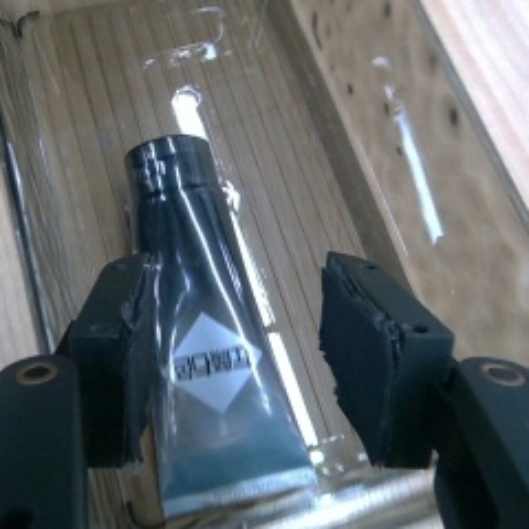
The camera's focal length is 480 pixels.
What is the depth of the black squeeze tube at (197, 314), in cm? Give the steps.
Actual size ≈ 13.4 cm
Endpoints: (157, 140), (240, 499)
Size in pixels = √((240 - 157)² + (499 - 140)²) = 368 px
Distance from the camera = focal length · actual size / size in pixels = 480 · 13.4 / 368 = 17.5 cm
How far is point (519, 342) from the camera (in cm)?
16.3
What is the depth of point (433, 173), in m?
0.187
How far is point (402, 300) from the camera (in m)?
0.079
